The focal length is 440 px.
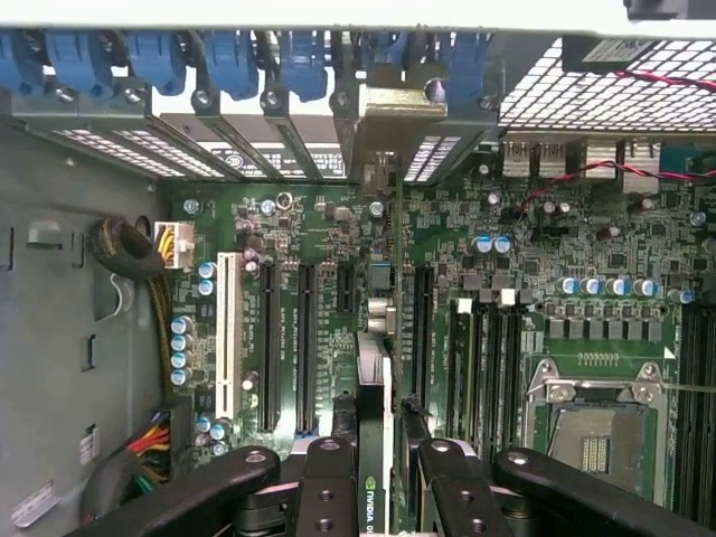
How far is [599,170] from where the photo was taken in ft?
0.667

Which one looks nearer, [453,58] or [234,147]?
[453,58]

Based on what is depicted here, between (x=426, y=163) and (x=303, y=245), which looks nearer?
(x=426, y=163)

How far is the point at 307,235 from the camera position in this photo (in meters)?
0.237

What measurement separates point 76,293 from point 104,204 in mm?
41

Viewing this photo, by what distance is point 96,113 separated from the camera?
5.05 inches

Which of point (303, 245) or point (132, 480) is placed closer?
point (132, 480)

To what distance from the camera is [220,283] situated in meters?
0.226

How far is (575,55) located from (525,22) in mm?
25

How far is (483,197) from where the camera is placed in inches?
9.21

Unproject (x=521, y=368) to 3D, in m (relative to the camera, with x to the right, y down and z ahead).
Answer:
(0.088, 0.051, 0.236)

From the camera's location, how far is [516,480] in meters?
0.093

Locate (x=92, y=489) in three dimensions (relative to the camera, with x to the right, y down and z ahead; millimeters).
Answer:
(-108, 88, 178)

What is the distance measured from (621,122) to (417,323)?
0.131 meters

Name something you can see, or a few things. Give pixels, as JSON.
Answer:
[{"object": "gpu", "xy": [376, 492]}]

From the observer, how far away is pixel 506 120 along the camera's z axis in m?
0.186

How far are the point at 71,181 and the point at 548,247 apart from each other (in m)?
0.223

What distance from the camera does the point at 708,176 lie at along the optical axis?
22.4 centimetres
